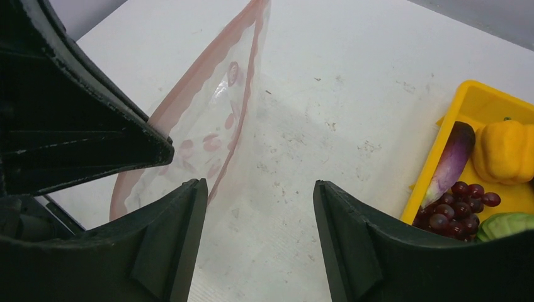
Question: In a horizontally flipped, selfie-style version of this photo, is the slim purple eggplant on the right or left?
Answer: left

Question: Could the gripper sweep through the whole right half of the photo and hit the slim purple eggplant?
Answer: yes

